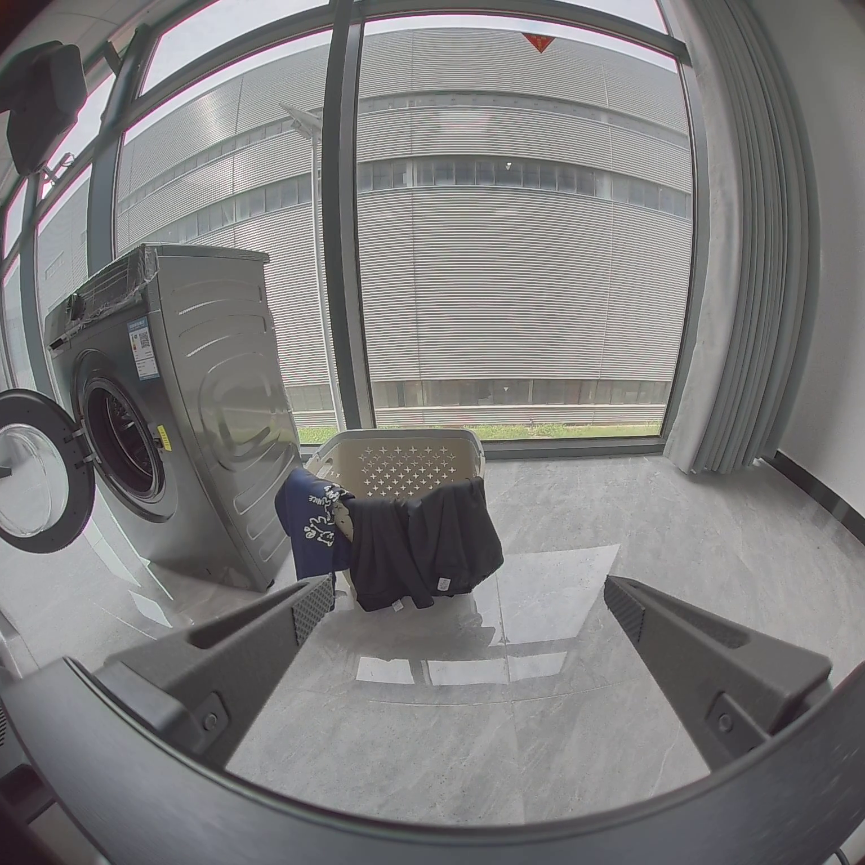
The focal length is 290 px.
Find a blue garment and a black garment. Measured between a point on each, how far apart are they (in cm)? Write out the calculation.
Blue garment: pixel (304, 500), depth: about 50.6 cm
Black garment: pixel (454, 542), depth: about 52.2 cm
Gap in the image plane: about 29.3 cm
Depth gap = 52.2 - 50.6 = 1.6 cm
Total distance = sqrt(gap in the image plane^2 + depth gap^2) = sqrt(29.3^2 + 1.6^2) = 29.3 cm
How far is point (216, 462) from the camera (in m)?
0.512
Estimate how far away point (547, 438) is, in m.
1.357
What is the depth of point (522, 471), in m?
1.212
